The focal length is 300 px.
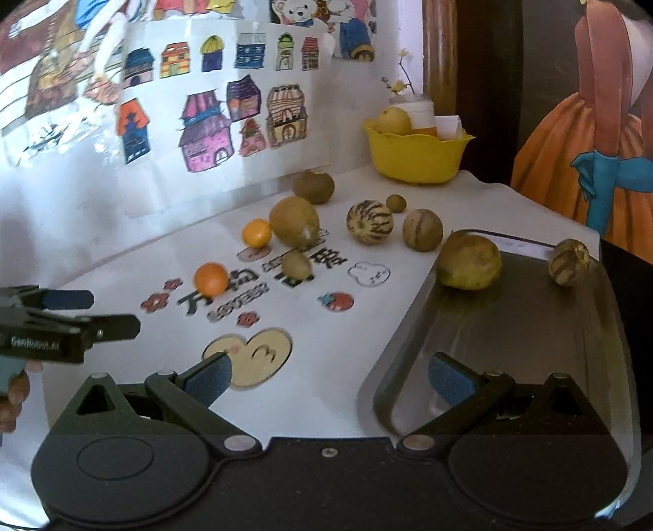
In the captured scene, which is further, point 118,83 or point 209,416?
point 118,83

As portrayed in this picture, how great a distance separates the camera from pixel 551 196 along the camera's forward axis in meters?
0.63

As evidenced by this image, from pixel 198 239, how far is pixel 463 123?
0.59 metres

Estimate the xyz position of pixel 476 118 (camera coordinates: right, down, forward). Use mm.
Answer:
(367, -411, 619)

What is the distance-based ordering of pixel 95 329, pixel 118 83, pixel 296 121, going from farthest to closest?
pixel 296 121, pixel 118 83, pixel 95 329

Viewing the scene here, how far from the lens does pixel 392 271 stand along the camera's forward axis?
0.31 m

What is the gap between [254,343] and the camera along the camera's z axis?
231 mm

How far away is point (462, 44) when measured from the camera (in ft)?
1.50

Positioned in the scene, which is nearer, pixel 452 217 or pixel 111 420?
pixel 111 420

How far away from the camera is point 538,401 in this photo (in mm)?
61

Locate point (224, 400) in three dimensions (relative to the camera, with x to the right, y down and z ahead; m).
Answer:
(-0.071, 0.080, 0.188)

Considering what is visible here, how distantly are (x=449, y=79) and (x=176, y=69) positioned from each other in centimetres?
51.0

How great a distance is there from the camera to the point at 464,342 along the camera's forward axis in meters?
0.22

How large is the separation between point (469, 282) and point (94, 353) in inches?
13.63

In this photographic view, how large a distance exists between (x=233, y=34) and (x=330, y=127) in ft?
0.83

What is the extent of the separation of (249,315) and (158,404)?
193mm

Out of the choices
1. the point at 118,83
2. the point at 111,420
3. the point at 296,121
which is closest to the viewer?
the point at 111,420

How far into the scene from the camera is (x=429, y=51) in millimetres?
479

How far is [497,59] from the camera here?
0.54m

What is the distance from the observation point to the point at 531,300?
0.25 metres

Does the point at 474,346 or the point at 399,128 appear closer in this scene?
the point at 474,346

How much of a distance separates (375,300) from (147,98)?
0.36 meters

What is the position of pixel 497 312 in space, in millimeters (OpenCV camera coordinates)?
(151, 27, 245)
